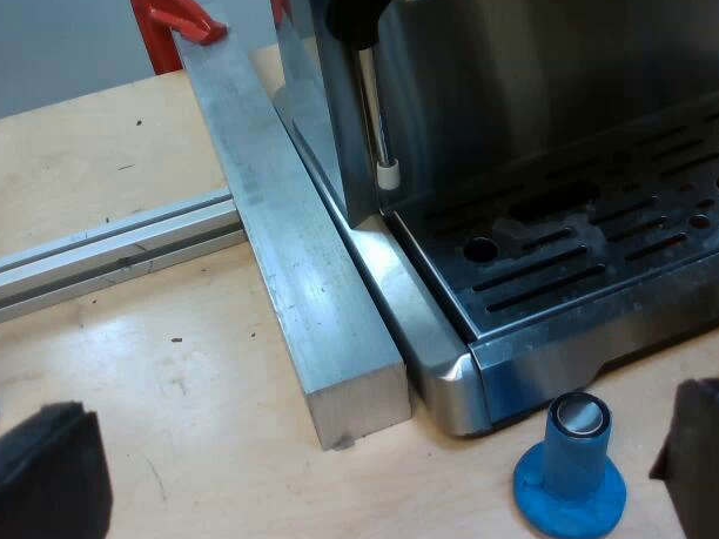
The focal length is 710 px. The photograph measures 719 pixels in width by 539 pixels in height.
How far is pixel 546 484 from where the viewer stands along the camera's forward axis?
0.32m

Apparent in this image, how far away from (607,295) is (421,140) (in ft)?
0.43

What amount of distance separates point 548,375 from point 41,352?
310mm

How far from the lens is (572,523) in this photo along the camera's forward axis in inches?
12.30

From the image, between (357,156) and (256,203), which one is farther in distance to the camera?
(256,203)

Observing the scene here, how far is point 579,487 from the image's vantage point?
1.006 ft

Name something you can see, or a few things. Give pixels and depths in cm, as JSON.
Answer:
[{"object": "espresso machine", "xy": [536, 113], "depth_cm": 41.3}, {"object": "red clamp", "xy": [174, 13], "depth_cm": 63.3}, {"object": "blue tamper", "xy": [572, 464], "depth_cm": 29.5}, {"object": "metal rail", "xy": [102, 248], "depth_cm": 47.4}, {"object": "aluminium bar", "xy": [283, 233], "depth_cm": 42.4}]

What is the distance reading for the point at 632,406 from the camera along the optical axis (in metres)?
0.37

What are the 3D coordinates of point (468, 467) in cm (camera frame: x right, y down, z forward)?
(5.4, 9.9, 35.4)

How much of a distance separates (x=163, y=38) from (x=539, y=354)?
0.49 meters

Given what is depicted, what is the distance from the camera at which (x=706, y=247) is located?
363 mm

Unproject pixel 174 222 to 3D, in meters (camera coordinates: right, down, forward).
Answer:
(-0.125, -0.032, 0.486)

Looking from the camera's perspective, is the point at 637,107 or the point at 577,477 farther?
the point at 637,107

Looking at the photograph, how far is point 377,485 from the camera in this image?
1.160 ft

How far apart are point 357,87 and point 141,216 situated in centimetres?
20.8

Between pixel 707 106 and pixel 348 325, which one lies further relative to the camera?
pixel 707 106

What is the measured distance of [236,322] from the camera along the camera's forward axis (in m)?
0.45

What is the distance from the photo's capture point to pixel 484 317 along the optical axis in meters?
0.35
